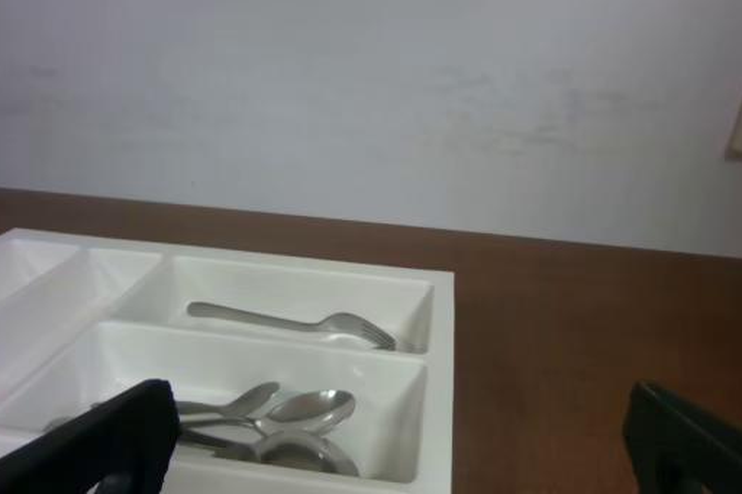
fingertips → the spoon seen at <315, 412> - 239 mm
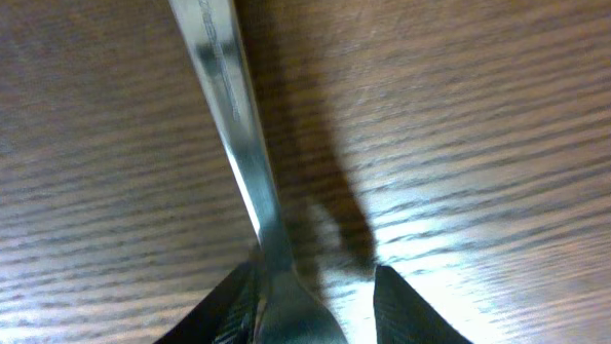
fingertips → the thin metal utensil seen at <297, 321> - 13 mm
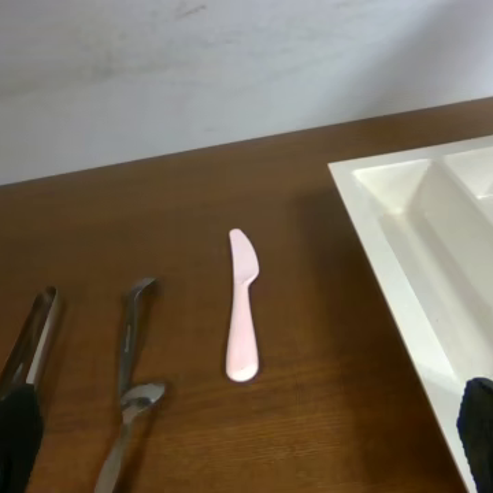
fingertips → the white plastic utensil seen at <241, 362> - 211 mm
